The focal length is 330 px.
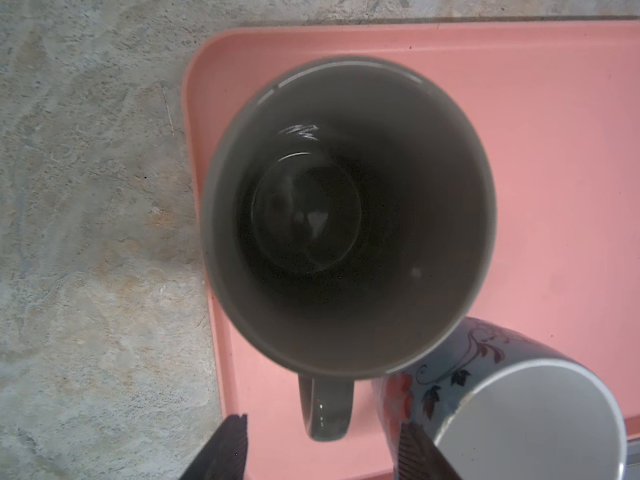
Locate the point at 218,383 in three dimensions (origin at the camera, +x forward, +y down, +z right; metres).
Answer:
(0.188, 0.076, -0.057)

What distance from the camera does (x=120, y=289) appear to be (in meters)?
0.187

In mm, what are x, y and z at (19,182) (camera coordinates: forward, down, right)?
(174, -28, -156)

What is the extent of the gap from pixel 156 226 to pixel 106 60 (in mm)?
85

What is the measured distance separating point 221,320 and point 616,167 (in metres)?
0.277

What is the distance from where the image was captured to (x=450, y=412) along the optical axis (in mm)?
107

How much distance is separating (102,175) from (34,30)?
73 mm

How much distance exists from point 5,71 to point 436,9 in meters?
0.237

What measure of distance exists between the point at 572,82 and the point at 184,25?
0.241 metres

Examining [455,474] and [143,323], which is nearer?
[455,474]

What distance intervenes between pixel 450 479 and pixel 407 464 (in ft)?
0.051

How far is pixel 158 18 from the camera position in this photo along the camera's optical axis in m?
0.177

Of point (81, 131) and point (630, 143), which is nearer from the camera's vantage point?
point (81, 131)

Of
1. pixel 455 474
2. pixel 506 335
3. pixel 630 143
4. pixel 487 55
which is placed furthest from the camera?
pixel 630 143

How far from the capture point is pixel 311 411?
107 mm

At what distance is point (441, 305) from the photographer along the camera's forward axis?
10.0cm

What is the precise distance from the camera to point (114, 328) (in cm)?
18.9

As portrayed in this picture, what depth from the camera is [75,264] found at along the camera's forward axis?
0.598 ft

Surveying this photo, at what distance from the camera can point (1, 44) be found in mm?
167

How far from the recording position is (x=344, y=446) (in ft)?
0.705

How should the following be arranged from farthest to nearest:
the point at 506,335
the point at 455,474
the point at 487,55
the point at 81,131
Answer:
the point at 487,55 → the point at 81,131 → the point at 506,335 → the point at 455,474

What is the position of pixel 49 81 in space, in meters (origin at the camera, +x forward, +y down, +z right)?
(0.172, -0.077, -0.139)
